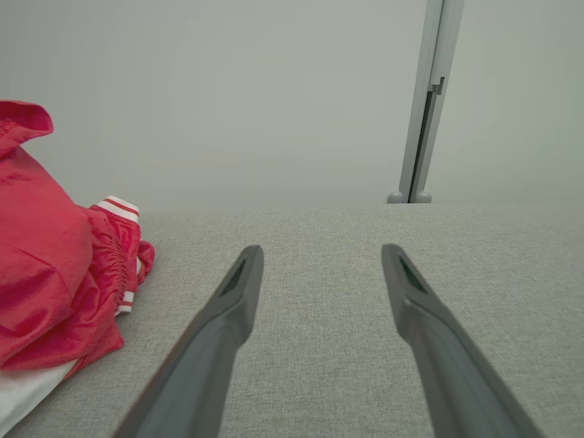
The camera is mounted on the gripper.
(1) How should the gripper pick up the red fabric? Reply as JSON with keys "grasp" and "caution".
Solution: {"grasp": "pinch a raised fold between the fingers", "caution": "lift slowly so the fabric doesn't snag or slip"}
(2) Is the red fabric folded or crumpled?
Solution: Crumpled in a heap
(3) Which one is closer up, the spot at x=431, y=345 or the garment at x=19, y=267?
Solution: spot at x=431, y=345
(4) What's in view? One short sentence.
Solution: A red garment with white trim lies on a grey textured surface in front of pale panels with a metal post, with two gripper fingers in the foreground.
